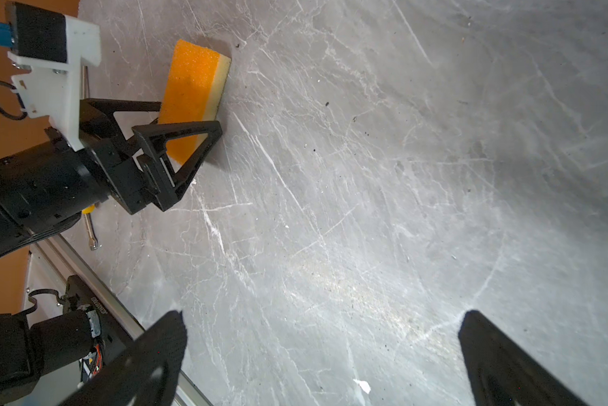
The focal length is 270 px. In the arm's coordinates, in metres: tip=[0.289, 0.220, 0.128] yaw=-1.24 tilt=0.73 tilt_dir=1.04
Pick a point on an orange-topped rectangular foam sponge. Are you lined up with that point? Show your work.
Orange-topped rectangular foam sponge: pixel (198, 67)
Going straight down, the gripper lands at: (404, 254)
Offset right in the picture: about -0.201 m
Offset up in the picture: about 0.161 m
Picture right, in the arm's axes = (cos(yaw), sin(yaw)) = (cos(-1.24), sin(-1.24)) = (0.325, -0.946)
Picture up, in the arm's axes = (-sin(yaw), cos(yaw)) = (0.946, 0.325)
Move = offset right * picture right + offset up * picture up = -0.201 * (0.325, -0.946) + 0.161 * (0.946, 0.325) = (0.087, 0.242) m
Goal = tip + move = (0.289, 0.220) + (0.087, 0.242) = (0.376, 0.462) m
Length of the move = sqrt(0.087^2 + 0.242^2) = 0.257 m
Lined up (within 0.02 m)? 0.257 >= 0.02, so no
